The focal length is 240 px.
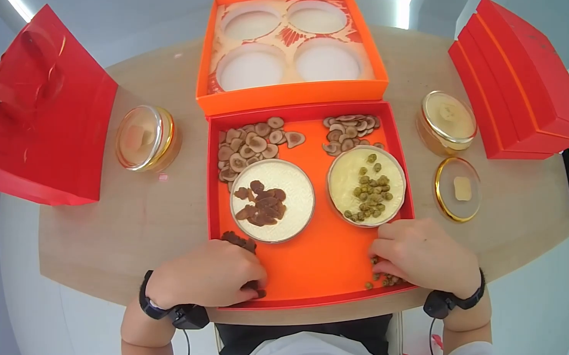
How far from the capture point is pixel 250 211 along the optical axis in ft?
1.055

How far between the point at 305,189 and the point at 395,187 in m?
0.133

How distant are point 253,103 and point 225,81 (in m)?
0.080

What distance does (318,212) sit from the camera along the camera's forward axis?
0.359 metres

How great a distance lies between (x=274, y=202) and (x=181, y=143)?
0.694ft

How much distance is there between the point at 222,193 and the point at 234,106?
13.8 centimetres

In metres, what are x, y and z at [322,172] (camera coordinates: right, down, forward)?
(0.058, -0.008, 0.367)

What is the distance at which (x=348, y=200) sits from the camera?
0.320m

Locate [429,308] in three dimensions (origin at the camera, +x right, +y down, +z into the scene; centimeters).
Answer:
(19.1, 17.3, 23.4)

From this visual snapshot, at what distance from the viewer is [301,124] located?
1.261 ft

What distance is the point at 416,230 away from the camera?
24.3 centimetres

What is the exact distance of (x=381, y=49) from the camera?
0.423m

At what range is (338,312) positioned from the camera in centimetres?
30.5

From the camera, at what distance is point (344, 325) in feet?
1.399

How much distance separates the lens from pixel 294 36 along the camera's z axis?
1.213ft

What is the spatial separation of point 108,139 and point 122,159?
135 mm

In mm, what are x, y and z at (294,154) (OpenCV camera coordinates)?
(16, -36, 373)
